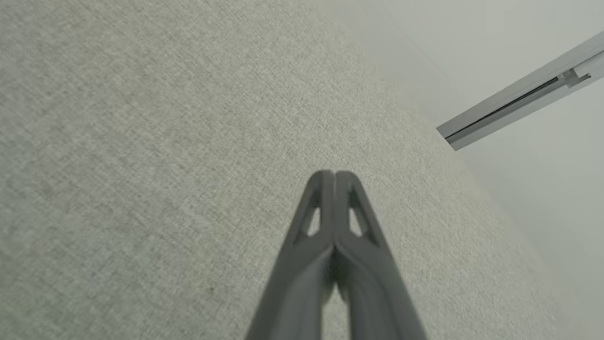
Prompt: How far away from the viewer does point (409, 205) sit? I need it in cm. Leave out the unit.
Response: 28.0

Prompt: I'd like to know which is nearer the camera: point (117, 26) or point (12, 235).
Response: point (12, 235)

Prompt: Depth to point (284, 32), please. I need it in cm. Leave out the unit.
Response: 28.1

Prompt: the depth at point (132, 272)? I need it in cm. Leave out the unit.
Response: 14.3

Prompt: How much distance separates the camera from point (53, 61)? I need it in cm. Leave out the unit.
Response: 15.7

Prompt: What's the range from the camera to point (164, 214)? I need it in cm. Leave out the unit.
Response: 15.9

Prompt: dist point (284, 32) to point (409, 205)? I need it in cm. Leave out the unit.
Response: 15.0

